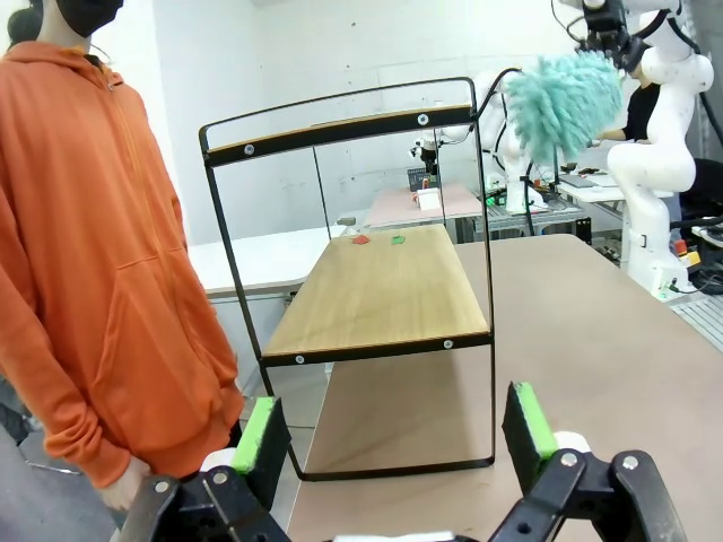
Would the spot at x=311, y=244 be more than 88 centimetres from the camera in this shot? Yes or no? Yes
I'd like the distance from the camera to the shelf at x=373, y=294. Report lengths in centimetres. Close to 44.0 centimetres.
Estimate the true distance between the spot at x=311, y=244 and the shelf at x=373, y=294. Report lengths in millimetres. It's about 965 millimetres.
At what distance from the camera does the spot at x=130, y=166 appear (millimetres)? About 529 millimetres from the camera.
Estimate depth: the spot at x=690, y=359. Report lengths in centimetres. Looks like 44.4 centimetres.
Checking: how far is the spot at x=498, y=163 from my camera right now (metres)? Depth: 2.301 metres.
